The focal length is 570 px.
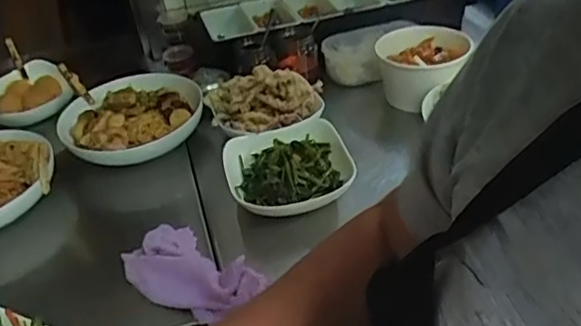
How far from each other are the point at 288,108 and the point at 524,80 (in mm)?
561

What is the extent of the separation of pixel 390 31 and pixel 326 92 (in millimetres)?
137

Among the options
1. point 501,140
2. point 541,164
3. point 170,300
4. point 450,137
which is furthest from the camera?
point 170,300

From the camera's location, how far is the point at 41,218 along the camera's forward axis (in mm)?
731

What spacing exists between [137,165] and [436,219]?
0.511 meters

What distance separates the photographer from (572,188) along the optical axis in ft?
0.696

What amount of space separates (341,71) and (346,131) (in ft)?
0.351

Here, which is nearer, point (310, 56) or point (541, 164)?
point (541, 164)

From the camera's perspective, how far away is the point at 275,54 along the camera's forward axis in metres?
0.890

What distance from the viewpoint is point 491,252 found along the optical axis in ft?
0.767

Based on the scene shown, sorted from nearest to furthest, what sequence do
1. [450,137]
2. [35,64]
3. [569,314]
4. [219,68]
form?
[569,314] → [450,137] → [219,68] → [35,64]

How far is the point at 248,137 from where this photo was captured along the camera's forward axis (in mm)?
742

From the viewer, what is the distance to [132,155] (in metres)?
0.765

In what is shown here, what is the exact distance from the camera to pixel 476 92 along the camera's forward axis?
267 millimetres

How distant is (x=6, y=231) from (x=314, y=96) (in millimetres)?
434

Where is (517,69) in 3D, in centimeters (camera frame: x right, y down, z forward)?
(9.9, -4.1, 24.9)

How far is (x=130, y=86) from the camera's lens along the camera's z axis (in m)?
0.870

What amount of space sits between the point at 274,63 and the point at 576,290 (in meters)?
0.733

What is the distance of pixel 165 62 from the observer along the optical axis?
38.65 inches

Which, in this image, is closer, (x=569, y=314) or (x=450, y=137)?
(x=569, y=314)

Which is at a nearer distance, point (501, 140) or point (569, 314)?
point (569, 314)

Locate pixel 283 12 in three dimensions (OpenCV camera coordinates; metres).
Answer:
(-0.012, -0.269, 1.023)

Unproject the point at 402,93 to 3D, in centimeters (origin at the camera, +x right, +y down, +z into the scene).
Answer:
(15.8, -9.8, 80.5)
